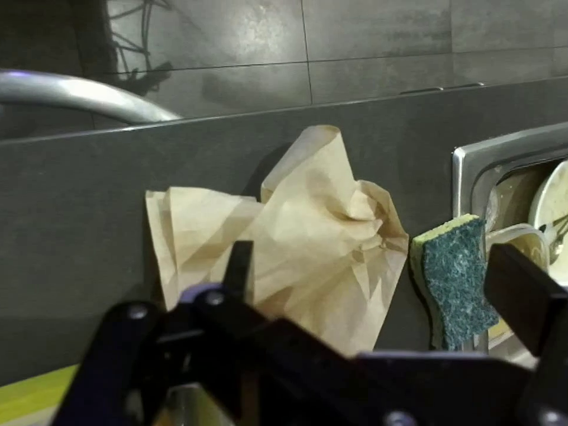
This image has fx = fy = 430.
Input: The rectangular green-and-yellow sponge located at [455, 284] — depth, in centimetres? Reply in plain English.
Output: The camera is separated from the rectangular green-and-yellow sponge located at [455, 284] by 37.6 centimetres.
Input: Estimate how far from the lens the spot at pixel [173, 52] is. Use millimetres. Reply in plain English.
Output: The spot at pixel [173, 52] sits 1042 millimetres from the camera.
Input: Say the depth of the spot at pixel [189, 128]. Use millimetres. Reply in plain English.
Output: Measured from the camera, the spot at pixel [189, 128] is 270 millimetres away.
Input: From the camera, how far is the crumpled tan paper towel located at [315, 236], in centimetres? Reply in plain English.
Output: The camera is separated from the crumpled tan paper towel located at [315, 236] by 24.8 centimetres.
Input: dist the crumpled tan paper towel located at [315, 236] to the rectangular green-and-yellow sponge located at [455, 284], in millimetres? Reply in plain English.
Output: The crumpled tan paper towel located at [315, 236] and the rectangular green-and-yellow sponge located at [455, 284] sit about 190 millimetres from each other.
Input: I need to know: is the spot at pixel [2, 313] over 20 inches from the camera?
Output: no
